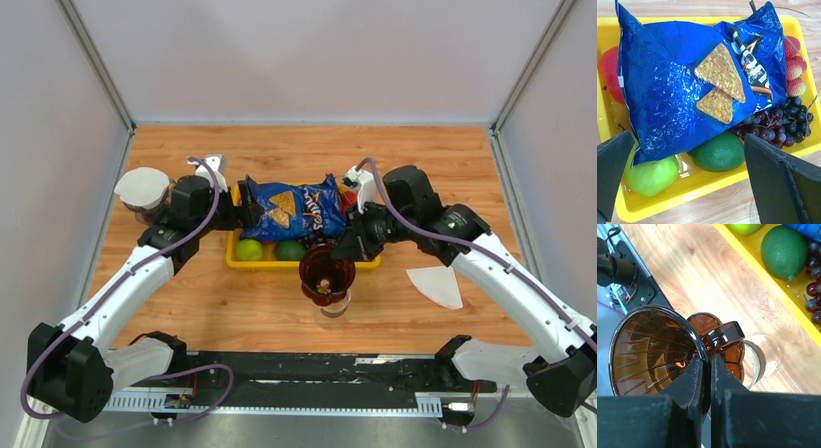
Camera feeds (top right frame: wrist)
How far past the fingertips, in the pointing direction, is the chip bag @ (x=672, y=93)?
6.6 centimeters from the fingertips.
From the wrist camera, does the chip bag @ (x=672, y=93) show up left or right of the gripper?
Left, I think.
